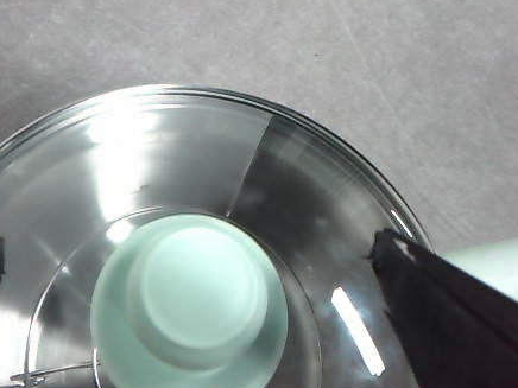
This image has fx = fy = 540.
> Tell me the gap between the fingertips and the knob near x=191, y=290. Report lengths in inches. Number only. If it isn't there, say null.
0.4
> What lateral offset do the fingertips have to make up to be aligned with the lid near x=158, y=191 (inches)? Number only. Positive means right. If it isn't there, say null.
-0.5
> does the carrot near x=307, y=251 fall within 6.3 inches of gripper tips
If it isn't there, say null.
null
